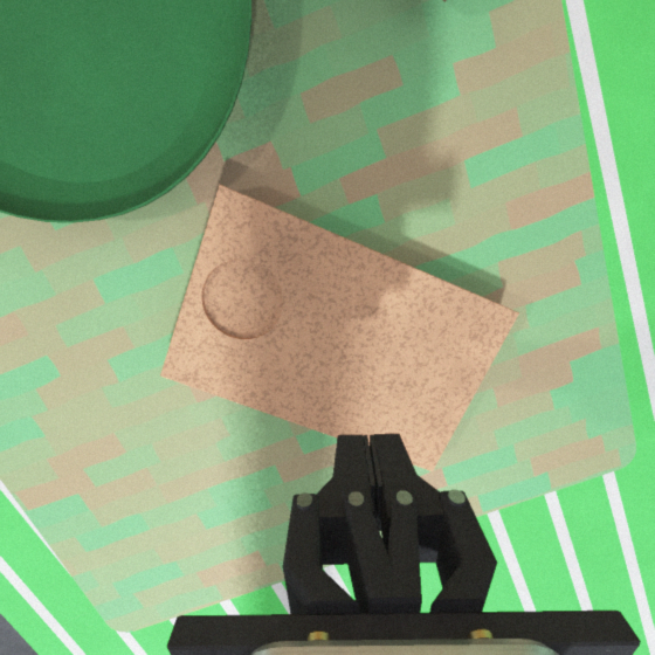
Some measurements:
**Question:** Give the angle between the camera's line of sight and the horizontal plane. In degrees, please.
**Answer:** 77

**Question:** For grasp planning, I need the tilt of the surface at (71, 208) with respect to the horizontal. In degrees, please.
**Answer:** 33

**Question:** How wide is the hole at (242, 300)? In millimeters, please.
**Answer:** 45

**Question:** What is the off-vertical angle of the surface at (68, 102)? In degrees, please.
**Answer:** 90

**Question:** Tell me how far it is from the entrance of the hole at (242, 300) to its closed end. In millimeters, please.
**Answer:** 3

